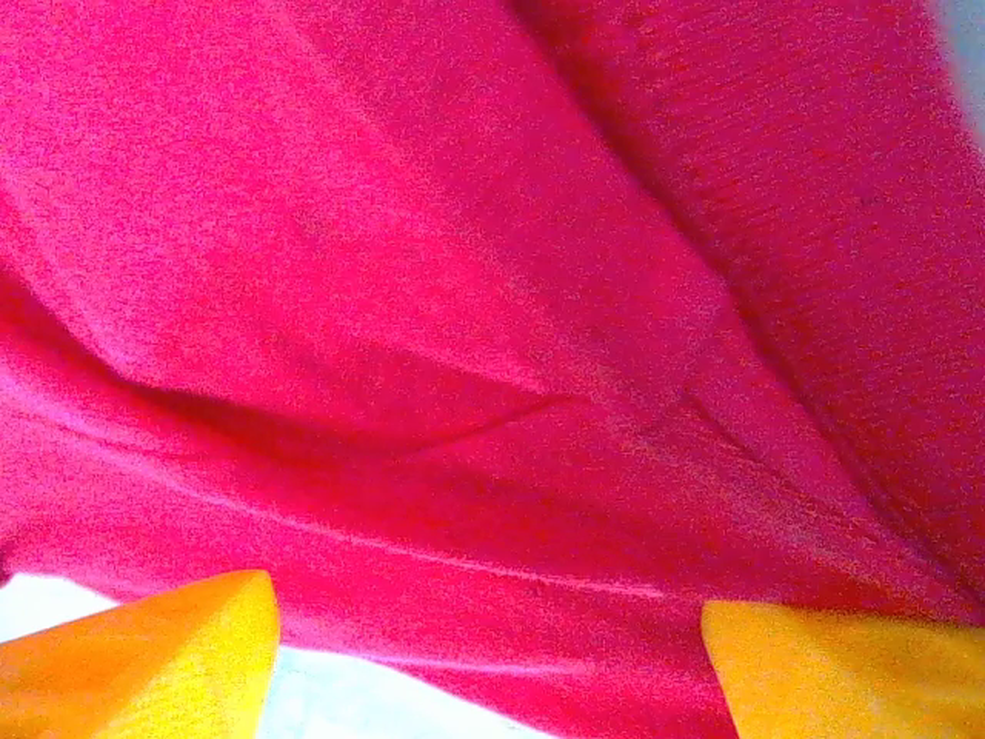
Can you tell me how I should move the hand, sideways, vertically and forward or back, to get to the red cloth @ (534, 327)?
right by 5 mm, up by 41 mm, forward by 10 mm
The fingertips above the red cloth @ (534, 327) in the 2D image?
no
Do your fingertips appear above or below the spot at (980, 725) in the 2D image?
above
